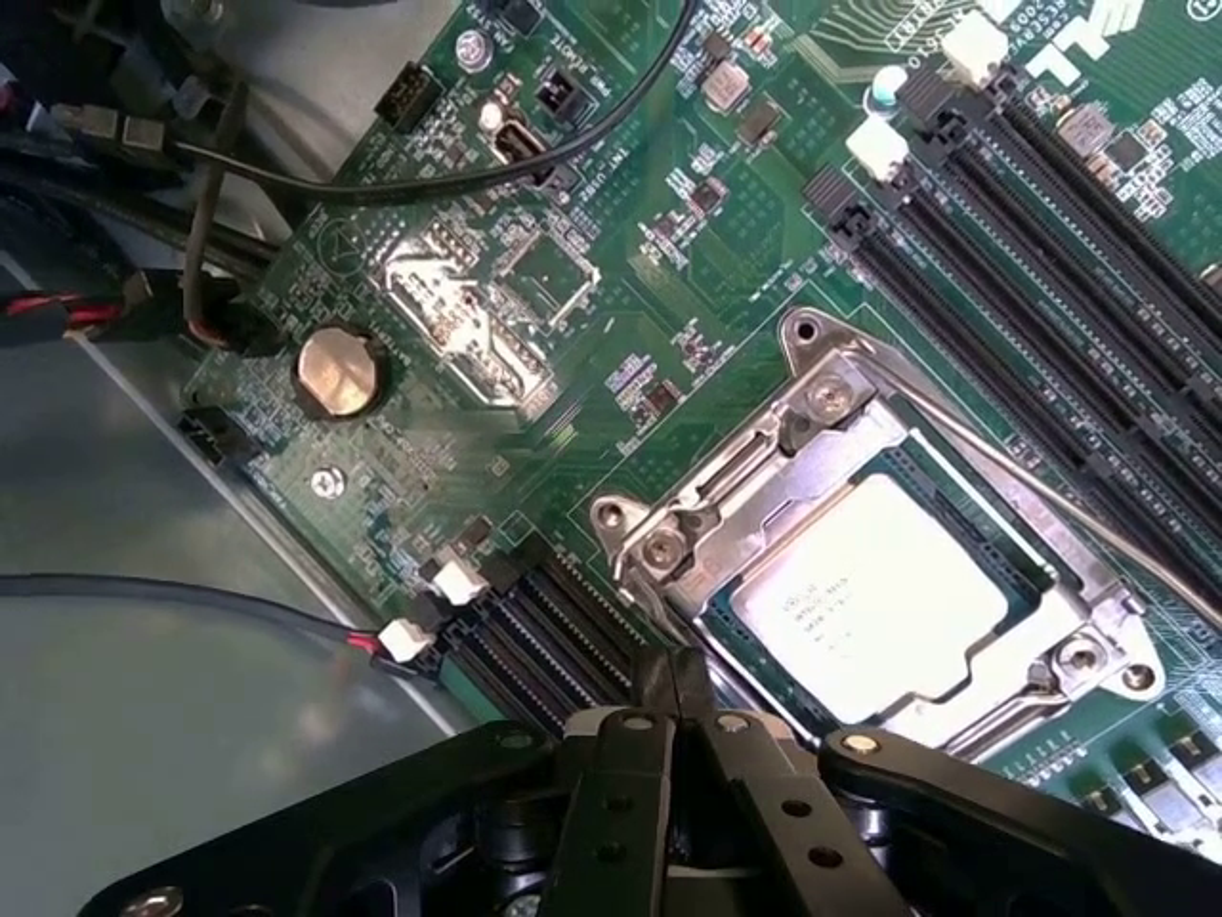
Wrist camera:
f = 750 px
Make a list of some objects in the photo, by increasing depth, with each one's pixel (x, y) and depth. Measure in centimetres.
1. black cable: [42, 585]; 13.0 cm
2. black memory slot: [1194, 314]; 13.1 cm
3. black memory slot: [1114, 325]; 13.4 cm
4. black memory slot: [993, 291]; 13.8 cm
5. black memory slot: [1093, 480]; 13.9 cm
6. black cable: [231, 119]; 15.4 cm
7. green motherboard: [592, 327]; 15.9 cm
8. black cable: [170, 214]; 18.3 cm
9. black cable: [241, 256]; 18.3 cm

